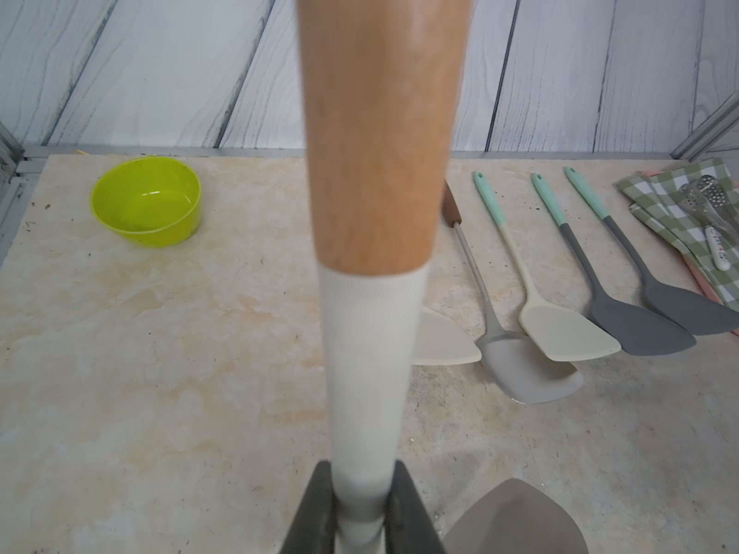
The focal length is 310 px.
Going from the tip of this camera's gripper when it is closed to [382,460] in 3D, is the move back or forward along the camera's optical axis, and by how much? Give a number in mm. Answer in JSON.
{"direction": "back", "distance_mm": 29}

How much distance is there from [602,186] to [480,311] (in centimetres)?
37.0

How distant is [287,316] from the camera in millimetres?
348

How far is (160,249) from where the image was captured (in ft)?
1.19

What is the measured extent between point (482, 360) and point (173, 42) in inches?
18.70

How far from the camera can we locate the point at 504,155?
22.47 inches

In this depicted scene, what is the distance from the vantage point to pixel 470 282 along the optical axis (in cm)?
41.7

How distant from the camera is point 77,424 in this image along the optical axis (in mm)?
258

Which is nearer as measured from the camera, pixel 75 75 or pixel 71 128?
pixel 75 75

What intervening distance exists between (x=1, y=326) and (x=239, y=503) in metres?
0.29

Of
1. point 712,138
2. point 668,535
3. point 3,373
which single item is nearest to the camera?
point 3,373

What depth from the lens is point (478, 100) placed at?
498 millimetres

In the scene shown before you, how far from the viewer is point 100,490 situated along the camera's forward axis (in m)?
0.24

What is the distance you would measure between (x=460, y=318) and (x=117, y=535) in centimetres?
38.2

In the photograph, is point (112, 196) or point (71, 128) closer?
point (112, 196)

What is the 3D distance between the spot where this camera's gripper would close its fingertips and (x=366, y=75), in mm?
95

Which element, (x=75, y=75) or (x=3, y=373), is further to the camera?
(x=75, y=75)

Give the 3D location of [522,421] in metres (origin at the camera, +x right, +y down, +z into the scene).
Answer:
(0.163, 0.145, 0.336)

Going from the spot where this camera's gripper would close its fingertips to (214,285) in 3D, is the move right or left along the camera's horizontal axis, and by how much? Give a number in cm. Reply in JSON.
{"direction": "left", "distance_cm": 17.6}

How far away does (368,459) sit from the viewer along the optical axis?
6.2 centimetres

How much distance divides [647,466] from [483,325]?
0.687 ft

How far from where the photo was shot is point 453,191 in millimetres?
501

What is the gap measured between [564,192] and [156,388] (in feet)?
2.09

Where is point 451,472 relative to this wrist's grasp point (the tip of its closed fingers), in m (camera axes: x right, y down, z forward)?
(0.085, 0.122, 0.206)

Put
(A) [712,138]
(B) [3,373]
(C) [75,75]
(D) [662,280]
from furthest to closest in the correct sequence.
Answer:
(A) [712,138] → (D) [662,280] → (C) [75,75] → (B) [3,373]

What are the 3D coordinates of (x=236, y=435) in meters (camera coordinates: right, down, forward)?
(-0.126, 0.141, 0.279)

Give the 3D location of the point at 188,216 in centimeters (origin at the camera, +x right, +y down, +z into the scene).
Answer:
(-20.7, -6.4, 34.6)
